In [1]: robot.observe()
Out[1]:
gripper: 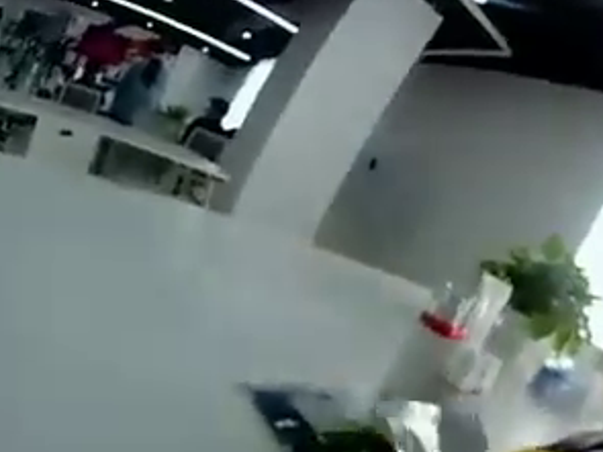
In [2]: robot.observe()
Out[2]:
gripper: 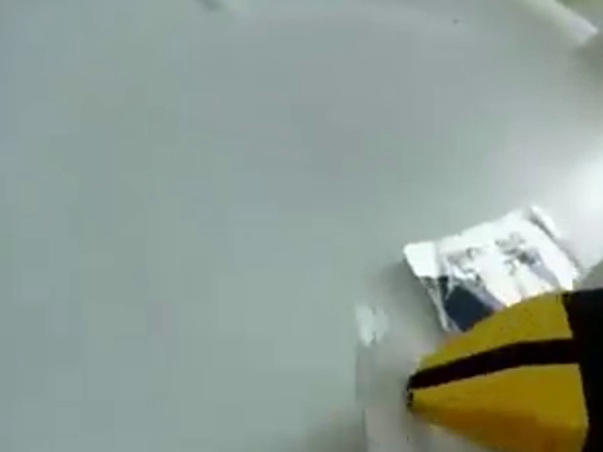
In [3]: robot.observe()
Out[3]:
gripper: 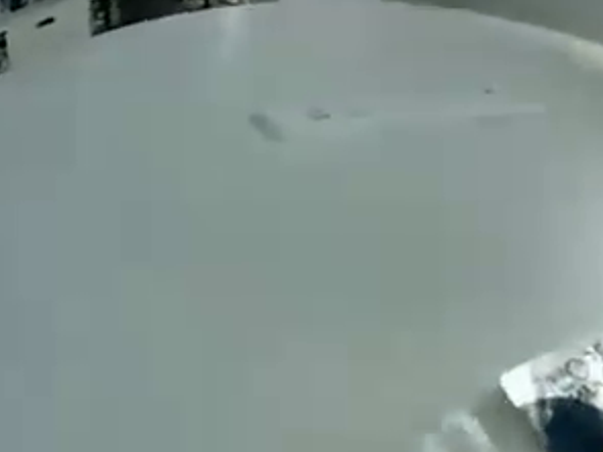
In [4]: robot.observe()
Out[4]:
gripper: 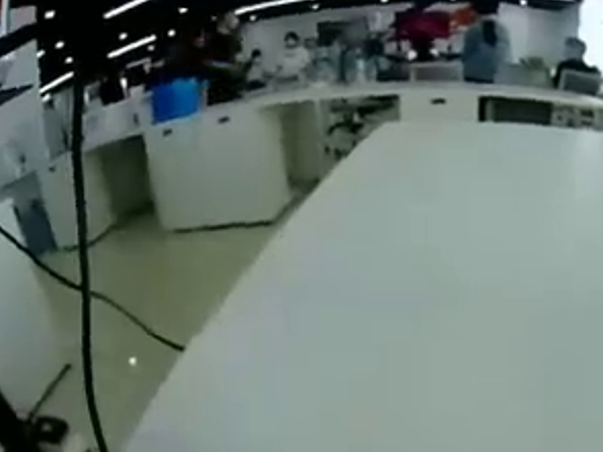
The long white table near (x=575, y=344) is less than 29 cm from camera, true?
yes
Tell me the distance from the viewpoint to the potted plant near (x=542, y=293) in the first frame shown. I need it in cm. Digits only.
101.8
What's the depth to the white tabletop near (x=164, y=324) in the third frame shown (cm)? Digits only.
17.5
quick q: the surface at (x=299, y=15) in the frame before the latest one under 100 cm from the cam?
yes
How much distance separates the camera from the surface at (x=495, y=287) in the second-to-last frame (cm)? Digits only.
19.1
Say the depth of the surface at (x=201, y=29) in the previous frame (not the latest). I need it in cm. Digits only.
59.9
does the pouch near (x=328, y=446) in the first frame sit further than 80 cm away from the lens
no
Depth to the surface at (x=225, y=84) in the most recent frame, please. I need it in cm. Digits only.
452.8
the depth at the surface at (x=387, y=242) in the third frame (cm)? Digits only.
21.4
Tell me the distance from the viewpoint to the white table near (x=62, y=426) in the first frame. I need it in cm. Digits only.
23.4
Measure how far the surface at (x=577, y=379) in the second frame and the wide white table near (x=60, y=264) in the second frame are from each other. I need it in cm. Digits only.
15.5
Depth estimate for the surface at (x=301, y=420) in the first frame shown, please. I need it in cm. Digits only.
35.3
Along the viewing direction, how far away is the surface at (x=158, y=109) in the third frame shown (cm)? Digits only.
35.3
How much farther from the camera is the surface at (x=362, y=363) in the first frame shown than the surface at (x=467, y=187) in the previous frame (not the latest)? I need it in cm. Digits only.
29.4
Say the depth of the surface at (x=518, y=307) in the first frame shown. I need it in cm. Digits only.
105.1
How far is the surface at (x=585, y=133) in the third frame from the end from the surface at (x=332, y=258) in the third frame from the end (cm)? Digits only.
35.6
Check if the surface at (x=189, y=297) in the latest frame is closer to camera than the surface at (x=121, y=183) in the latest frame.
yes
